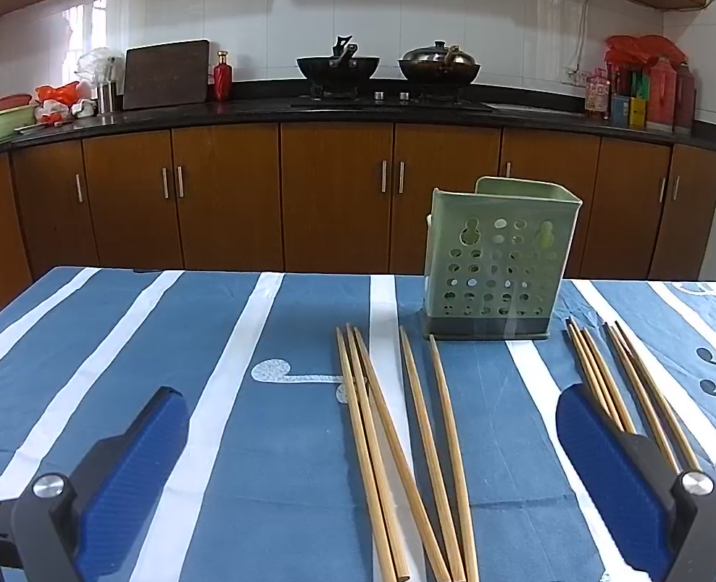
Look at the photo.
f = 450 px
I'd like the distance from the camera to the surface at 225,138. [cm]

140cm

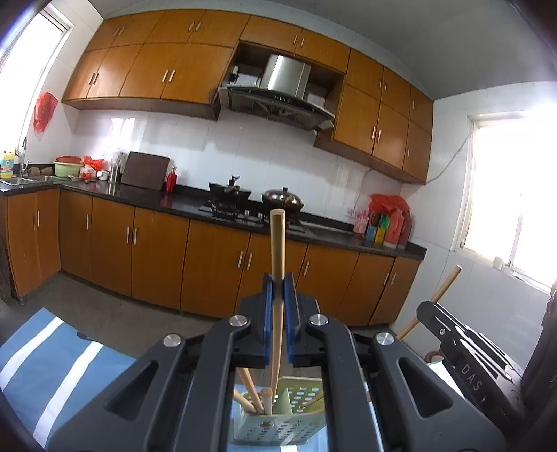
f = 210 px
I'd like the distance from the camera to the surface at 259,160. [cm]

179cm

